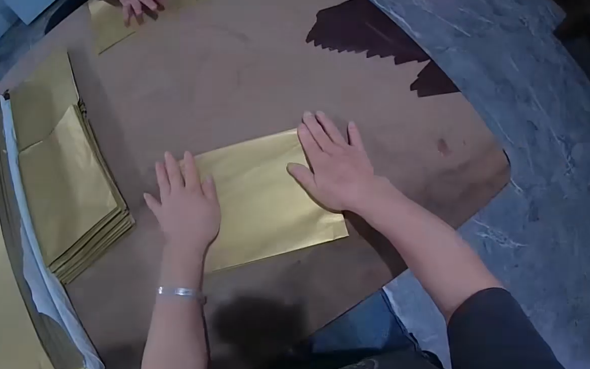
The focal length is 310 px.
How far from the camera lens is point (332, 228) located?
1.352 feet

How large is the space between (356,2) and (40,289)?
0.76 meters

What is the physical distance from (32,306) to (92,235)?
6.03 inches

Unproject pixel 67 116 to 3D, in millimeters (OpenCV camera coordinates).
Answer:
(-424, -139, 456)

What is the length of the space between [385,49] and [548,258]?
0.96 meters

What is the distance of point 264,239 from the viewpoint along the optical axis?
0.41 m

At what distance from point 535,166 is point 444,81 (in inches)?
32.25

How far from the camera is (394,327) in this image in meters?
0.43

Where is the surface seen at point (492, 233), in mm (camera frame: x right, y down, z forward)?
(679, 153, 899)

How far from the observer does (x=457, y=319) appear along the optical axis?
10.62 inches

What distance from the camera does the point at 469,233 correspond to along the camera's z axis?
91.8 centimetres

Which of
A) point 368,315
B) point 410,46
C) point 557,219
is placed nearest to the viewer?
point 368,315

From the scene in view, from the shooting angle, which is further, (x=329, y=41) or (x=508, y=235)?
(x=508, y=235)

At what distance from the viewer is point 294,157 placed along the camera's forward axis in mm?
443

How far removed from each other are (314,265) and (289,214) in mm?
77

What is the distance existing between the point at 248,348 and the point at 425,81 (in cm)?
50.9

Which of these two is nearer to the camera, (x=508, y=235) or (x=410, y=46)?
(x=410, y=46)

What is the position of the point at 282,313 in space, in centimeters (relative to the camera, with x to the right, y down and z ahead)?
(-1.7, 17.0, 38.5)

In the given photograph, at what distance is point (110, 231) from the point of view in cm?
40.5

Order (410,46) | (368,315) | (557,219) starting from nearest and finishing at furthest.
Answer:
(368,315) → (410,46) → (557,219)

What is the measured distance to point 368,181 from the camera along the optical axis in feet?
1.29

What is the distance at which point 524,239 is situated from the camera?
86.5 centimetres
